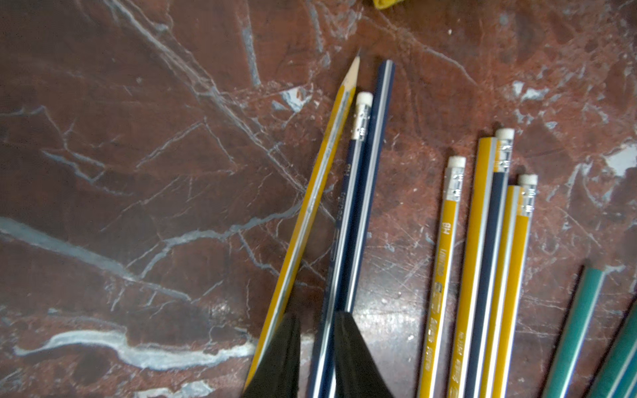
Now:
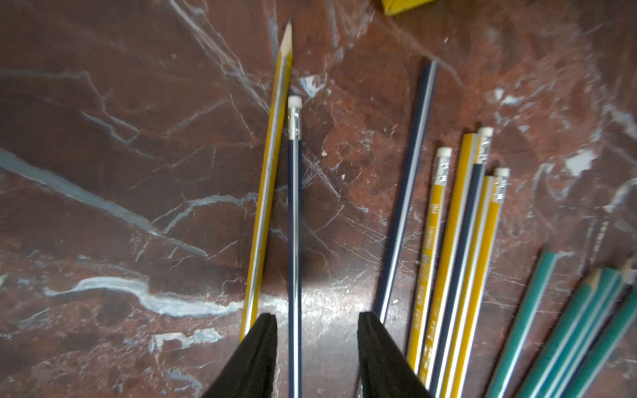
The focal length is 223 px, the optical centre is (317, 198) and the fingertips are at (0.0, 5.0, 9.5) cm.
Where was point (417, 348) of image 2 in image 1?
[429, 391]
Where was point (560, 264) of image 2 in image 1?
[608, 281]
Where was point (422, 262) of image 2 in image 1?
[433, 291]
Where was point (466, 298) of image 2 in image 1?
[496, 330]
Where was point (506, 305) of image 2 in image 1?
[545, 334]
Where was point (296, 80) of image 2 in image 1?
[277, 94]
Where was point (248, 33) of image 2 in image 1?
[220, 46]
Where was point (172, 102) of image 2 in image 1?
[140, 131]
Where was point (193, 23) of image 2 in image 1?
[158, 41]
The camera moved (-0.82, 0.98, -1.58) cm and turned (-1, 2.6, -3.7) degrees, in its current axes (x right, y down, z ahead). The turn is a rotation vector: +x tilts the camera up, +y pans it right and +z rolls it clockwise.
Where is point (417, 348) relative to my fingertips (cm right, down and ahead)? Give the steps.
Same point in image 1: (429, 391)
Lens distortion: small
Corrected for the turn = (429, 391) rotated by (1, -2.6, 3.7) degrees = (403, 387)
Parallax in y = 387 - 348 = 39 px
Pixels from centre = 387 - 198 = 189 px
Depth = (focal length × move down - pixels from centre × move ahead) / parallax = (223 × 0.98 - 189 × (-1.58)) / 39 = (218.54 - (-298.62)) / 39 = 517.16 / 39 = 13.3 cm
Right of the camera ≈ 6.0 cm
Down from the camera ≈ 8.4 cm
Offset = (right, down, depth) - fingertips = (6.0, 8.4, 13.3) - (0.0, 5.0, 9.5) = (6.0, 3.4, 3.8) cm
Would closing now pinch that exact spot? no
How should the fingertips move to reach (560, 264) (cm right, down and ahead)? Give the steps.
Same point in image 1: (608, 281)
Lens distortion: small
Corrected for the turn = (608, 281) rotated by (1, -2.6, 3.7) degrees = (575, 289)
Parallax in y = 289 - 264 = 25 px
Pixels from centre = 289 - 198 = 91 px
Depth = (focal length × move down - pixels from centre × move ahead) / parallax = (223 × 0.98 - 91 × (-1.58)) / 25 = (218.54 - (-143.78)) / 25 = 362.32 / 25 = 14.5 cm
Right of the camera ≈ 15.9 cm
Down from the camera ≈ 4.0 cm
Offset = (right, down, depth) - fingertips = (15.9, 4.0, 14.5) - (0.0, 5.0, 9.5) = (15.9, -1.0, 5.0) cm
Would closing now pinch that exact spot? no
